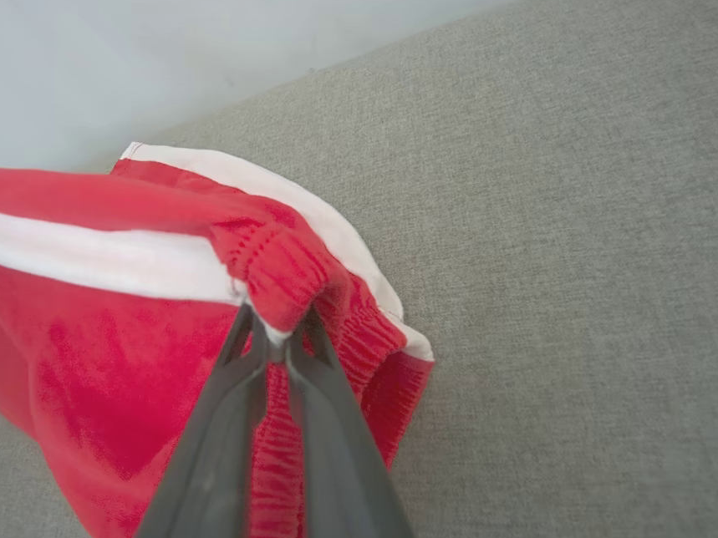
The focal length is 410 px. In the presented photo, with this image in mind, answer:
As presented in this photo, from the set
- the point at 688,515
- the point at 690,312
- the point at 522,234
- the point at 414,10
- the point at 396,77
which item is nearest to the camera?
the point at 688,515

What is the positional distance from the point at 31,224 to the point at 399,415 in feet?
0.487

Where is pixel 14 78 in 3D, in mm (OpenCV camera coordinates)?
(-382, -214, 387)

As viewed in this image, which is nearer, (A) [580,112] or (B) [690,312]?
(B) [690,312]

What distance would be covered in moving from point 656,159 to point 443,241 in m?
0.082

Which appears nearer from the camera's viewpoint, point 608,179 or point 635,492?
point 635,492

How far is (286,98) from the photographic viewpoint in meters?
0.266

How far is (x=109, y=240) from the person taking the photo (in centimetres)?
12.6

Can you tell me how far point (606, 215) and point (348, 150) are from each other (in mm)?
117

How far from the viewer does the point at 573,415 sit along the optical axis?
0.136 m

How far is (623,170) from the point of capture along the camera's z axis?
0.168 m

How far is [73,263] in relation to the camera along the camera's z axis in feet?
0.422

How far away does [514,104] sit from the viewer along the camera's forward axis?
19.9cm

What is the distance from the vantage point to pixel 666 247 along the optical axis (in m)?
0.151

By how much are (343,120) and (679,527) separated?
0.211 metres

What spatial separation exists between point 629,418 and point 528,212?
0.253ft

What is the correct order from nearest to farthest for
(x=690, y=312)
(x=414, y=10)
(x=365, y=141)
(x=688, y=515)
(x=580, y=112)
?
(x=688, y=515) < (x=690, y=312) < (x=580, y=112) < (x=365, y=141) < (x=414, y=10)

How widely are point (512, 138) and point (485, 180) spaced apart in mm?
25

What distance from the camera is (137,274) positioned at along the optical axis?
0.124 metres

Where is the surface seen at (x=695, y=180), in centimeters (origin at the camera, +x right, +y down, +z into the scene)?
(11.7, -3.1, 15.9)

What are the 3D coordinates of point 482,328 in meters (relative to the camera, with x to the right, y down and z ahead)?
(0.043, 0.021, 0.153)

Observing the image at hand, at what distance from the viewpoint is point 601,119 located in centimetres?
18.2
